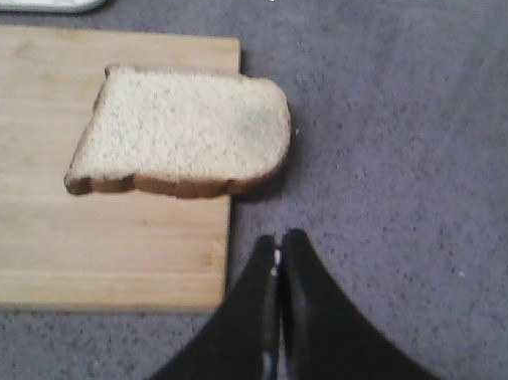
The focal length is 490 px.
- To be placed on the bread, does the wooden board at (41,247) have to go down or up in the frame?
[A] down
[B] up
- [B]
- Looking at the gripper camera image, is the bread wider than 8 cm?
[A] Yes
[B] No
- [A]
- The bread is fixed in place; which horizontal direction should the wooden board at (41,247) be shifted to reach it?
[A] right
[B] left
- [A]
